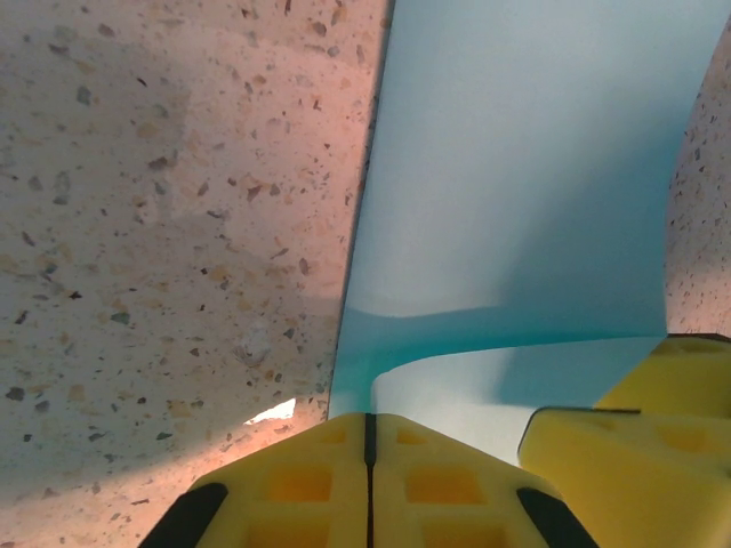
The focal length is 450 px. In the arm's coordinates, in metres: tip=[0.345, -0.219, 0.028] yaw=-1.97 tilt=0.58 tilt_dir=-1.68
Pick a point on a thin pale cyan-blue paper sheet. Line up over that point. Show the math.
Thin pale cyan-blue paper sheet: at (533, 114)
Spot straight below the gripper: (335, 398)
Offset right in the image ≈ 0.057 m
Offset up in the image ≈ 0.064 m
Image right, in the arm's axes = (cos(yaw), sin(yaw)) = (cos(-1.97), sin(-1.97)) = (-0.389, -0.921)
Image up, in the arm's axes = (-sin(yaw), cos(yaw)) = (0.921, -0.389)
Move = offset right × image right + offset up × image up = 0.057 × (-0.389, -0.921) + 0.064 × (0.921, -0.389) = (0.037, -0.077) m
Target = tip + move = (0.345, -0.219) + (0.037, -0.077) = (0.382, -0.296) m
Distance to move = √(0.037² + (-0.077)²) = 0.085 m
Lined up before the move (within 0.02 m)? 0.085 ≥ 0.02, so no
